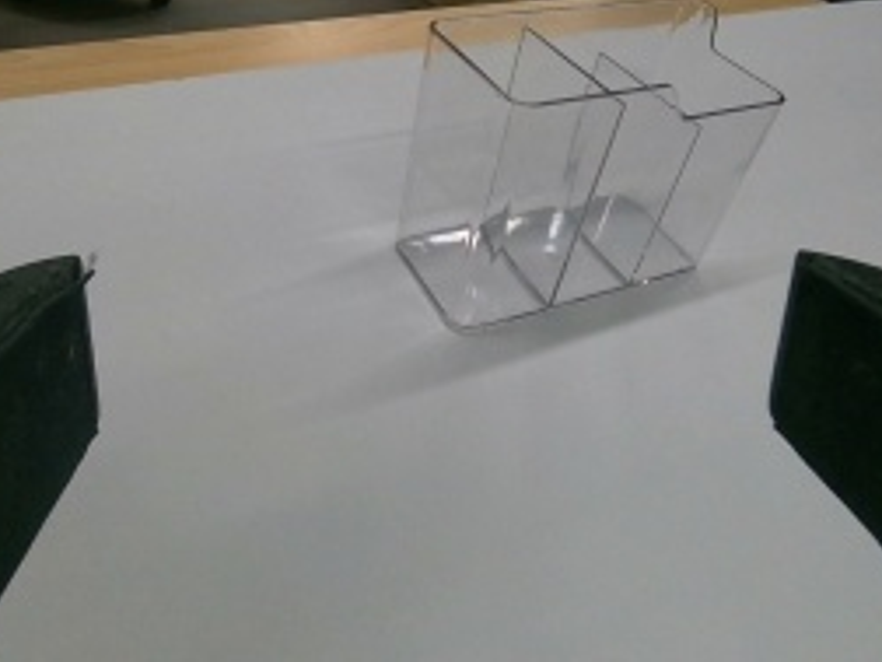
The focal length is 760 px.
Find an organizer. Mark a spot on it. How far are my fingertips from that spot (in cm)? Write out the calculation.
Where the fingertips would meet: at (419, 292), depth ≈ 11.4 cm
Organizer: at (593, 124), depth ≈ 24.3 cm
Forward = object depth - fingertip depth = 24.3 - 11.4 = 12.9 cm
Right of the fingertips ≈ 6.7 cm
Down from the fingertips ≈ -4.5 cm
Distance = √(forward² + right² + down²) = √(12.9² + 6.7² + (-4.5)²) = 15.2 cm
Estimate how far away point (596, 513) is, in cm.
23.7
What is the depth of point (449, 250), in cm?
27.9
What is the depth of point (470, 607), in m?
0.211
